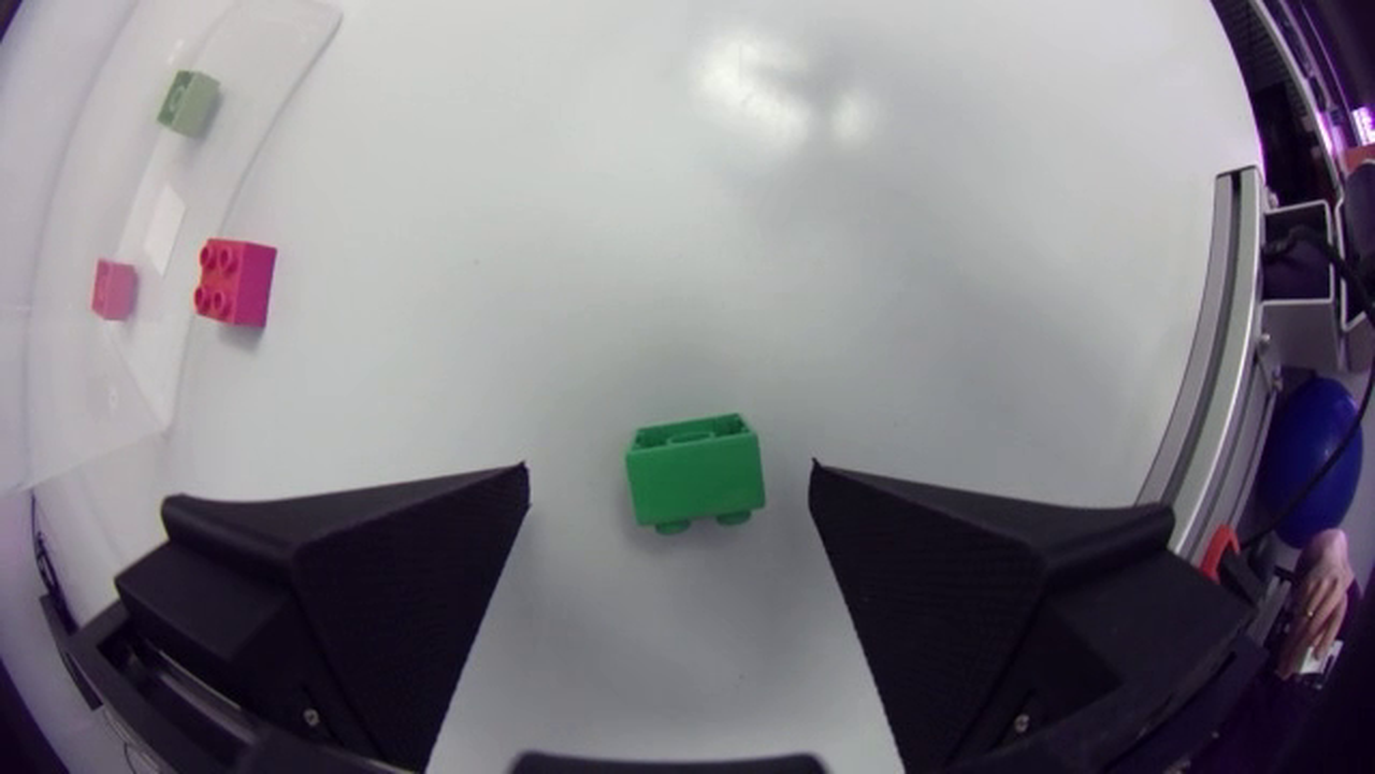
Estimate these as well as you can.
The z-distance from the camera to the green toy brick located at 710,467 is 12.1 centimeters.
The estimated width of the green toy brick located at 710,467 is 3.3 centimeters.
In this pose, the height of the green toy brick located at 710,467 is 2.3 centimeters.
